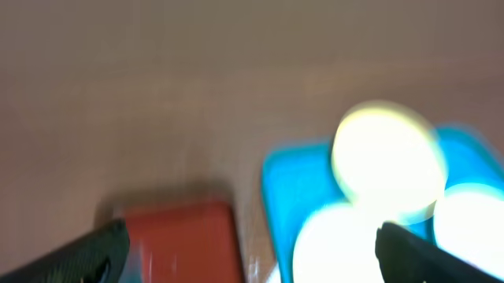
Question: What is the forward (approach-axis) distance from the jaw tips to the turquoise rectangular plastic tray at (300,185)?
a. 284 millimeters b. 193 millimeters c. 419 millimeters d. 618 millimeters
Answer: a

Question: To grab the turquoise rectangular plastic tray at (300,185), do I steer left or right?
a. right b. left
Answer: a

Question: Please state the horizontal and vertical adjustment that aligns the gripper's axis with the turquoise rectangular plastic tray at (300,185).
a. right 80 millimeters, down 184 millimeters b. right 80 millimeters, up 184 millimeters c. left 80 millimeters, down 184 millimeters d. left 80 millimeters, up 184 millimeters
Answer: a

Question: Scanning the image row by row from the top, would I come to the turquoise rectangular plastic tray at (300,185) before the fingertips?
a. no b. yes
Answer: b

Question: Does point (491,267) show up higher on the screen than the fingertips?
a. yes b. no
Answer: b

